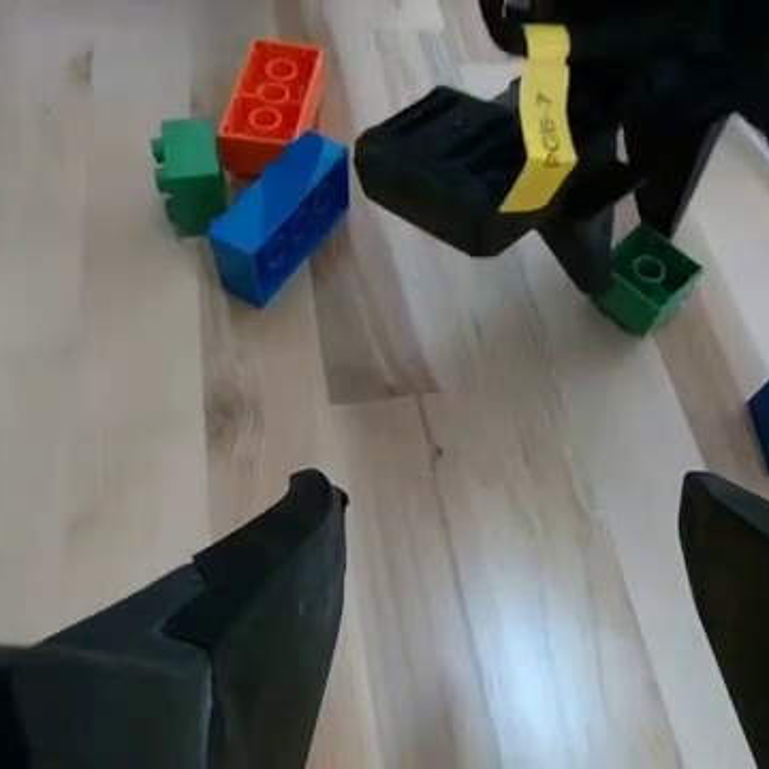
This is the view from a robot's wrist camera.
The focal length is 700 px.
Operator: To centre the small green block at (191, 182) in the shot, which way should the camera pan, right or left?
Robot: Left
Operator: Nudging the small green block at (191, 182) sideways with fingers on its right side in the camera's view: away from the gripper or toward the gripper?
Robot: Away from the gripper
